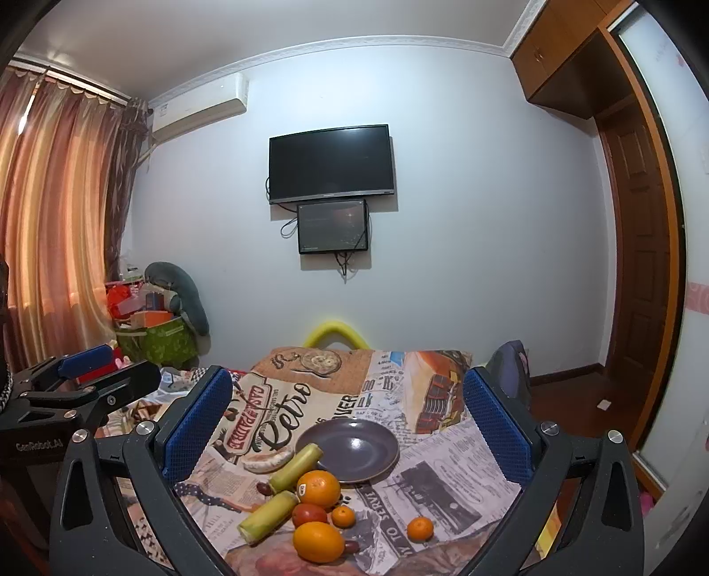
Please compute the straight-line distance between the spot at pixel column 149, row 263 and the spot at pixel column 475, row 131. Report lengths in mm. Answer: Around 2502 millimeters.
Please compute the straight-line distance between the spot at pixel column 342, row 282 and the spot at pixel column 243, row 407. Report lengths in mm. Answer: Around 1073 millimeters.
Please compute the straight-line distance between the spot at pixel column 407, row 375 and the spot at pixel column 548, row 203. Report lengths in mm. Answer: Around 1552 millimeters.
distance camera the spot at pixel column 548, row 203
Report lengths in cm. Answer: I'd estimate 136.4 centimeters.
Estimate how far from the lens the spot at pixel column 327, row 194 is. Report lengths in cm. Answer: Looks like 146.4 centimeters.
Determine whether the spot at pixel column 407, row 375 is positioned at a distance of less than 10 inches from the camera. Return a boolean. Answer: false
